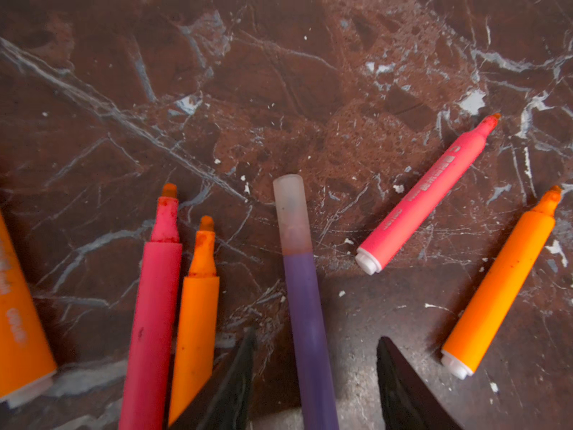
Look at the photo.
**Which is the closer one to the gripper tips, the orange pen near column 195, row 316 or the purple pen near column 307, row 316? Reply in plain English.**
closer: the purple pen

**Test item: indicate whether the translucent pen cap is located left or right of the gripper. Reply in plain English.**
Left!

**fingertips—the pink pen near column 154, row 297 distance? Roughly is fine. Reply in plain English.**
That's about 0.07 meters.

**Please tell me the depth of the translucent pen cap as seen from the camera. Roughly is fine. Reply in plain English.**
Estimated at 0.12 meters.

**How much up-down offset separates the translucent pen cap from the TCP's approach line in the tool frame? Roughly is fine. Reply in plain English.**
Go 0.04 meters up.

